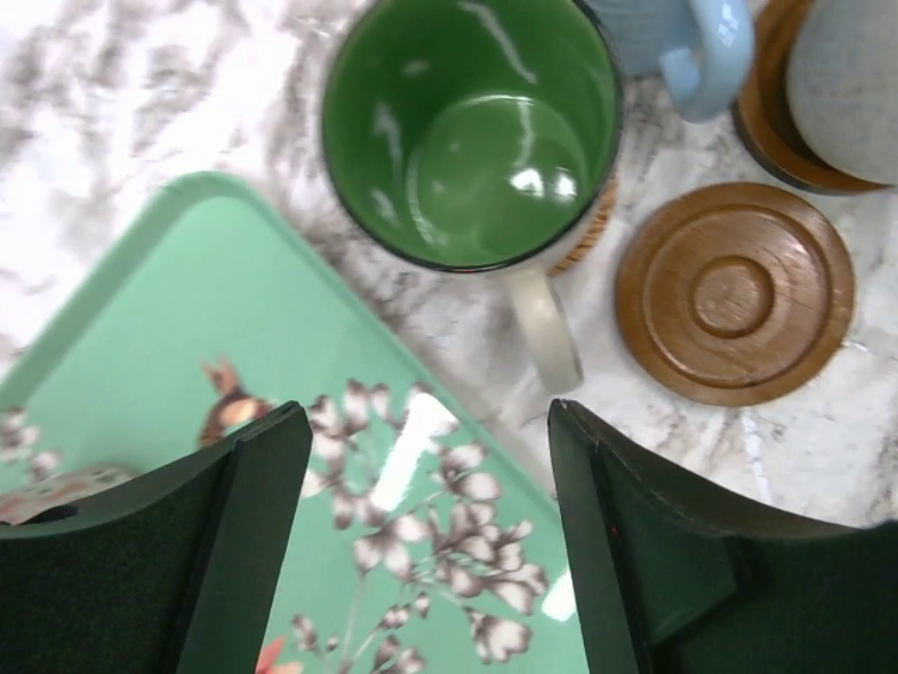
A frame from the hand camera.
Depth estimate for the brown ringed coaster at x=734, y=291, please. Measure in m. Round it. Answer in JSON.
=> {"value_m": 0.27}
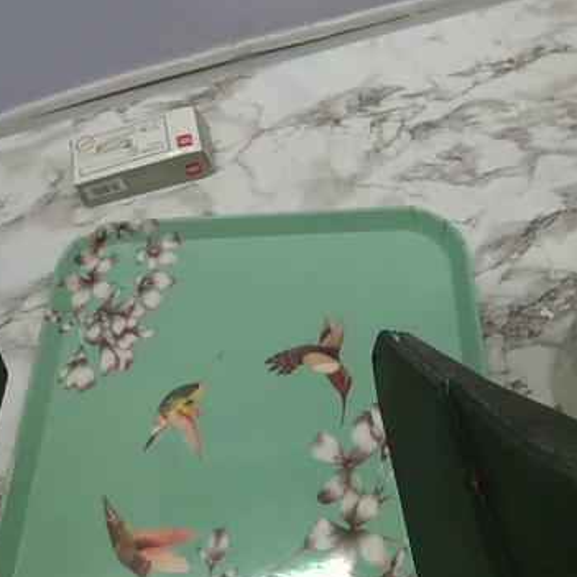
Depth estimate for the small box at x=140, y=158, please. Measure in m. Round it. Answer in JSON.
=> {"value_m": 0.53}
